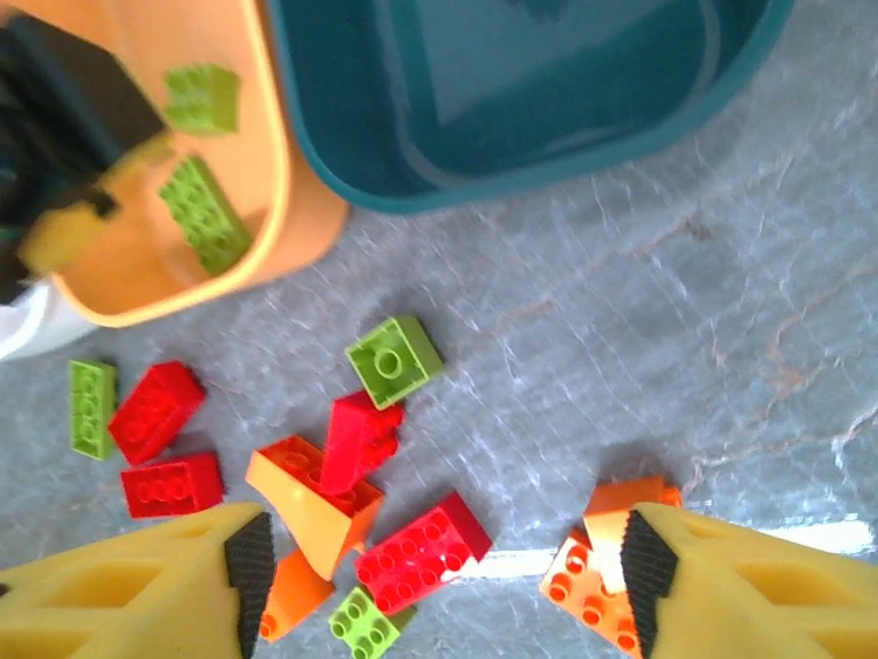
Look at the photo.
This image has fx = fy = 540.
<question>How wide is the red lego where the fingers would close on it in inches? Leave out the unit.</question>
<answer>1.2</answer>
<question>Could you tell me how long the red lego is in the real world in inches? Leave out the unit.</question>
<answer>2.6</answer>
